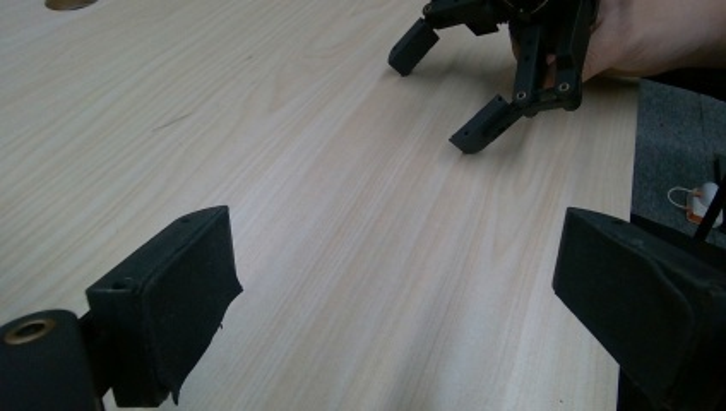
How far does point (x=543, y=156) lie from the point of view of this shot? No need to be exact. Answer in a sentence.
The depth of point (x=543, y=156) is 0.25 meters.
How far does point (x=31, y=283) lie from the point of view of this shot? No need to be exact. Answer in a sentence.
The depth of point (x=31, y=283) is 0.19 meters.
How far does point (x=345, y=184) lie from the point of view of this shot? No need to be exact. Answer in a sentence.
The depth of point (x=345, y=184) is 0.23 meters.
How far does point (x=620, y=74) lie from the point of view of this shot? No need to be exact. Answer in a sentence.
The depth of point (x=620, y=74) is 0.28 meters.
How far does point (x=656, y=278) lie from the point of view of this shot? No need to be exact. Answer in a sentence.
The depth of point (x=656, y=278) is 0.07 meters.
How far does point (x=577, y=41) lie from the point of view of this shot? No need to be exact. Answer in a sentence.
The depth of point (x=577, y=41) is 0.21 meters.
